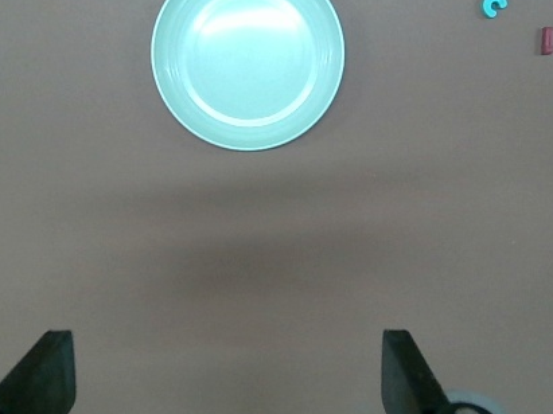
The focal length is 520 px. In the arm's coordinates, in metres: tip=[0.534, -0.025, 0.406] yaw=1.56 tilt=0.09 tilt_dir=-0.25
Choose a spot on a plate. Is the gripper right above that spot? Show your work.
Plate: pixel (248, 45)
Going straight down, the gripper lands at: (260, 136)
Gap right in the picture ≈ -0.012 m
Gap up in the picture ≈ 0.096 m
Picture right, in the arm's axes = (cos(yaw), sin(yaw)) = (cos(1.56), sin(1.56)) = (0.011, 1.000)
Picture up, in the arm's axes = (-sin(yaw), cos(yaw)) = (-1.000, 0.011)
Move = gap right · picture right + gap up · picture up = -0.012 · (0.011, 1.000) + 0.096 · (-1.000, 0.011) = (-0.096, -0.011) m
Goal = tip + move = (0.534, -0.025) + (-0.096, -0.011) = (0.438, -0.036) m
Length of the move = √((-0.096)² + (-0.011)²) = 0.097 m
Lined up (within 0.02 m)? 0.097 ≥ 0.02, so no
